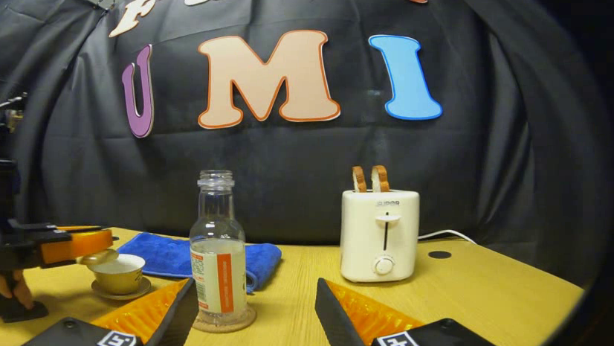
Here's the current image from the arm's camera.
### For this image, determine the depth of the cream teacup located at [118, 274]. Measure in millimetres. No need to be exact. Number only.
208

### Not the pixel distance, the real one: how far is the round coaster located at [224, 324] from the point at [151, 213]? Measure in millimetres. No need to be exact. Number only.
563

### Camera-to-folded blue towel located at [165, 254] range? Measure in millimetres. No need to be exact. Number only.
375

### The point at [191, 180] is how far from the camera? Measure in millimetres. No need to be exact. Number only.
597

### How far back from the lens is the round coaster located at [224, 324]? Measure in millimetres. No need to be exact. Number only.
215

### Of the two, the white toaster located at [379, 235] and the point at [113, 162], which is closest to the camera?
white toaster located at [379, 235]

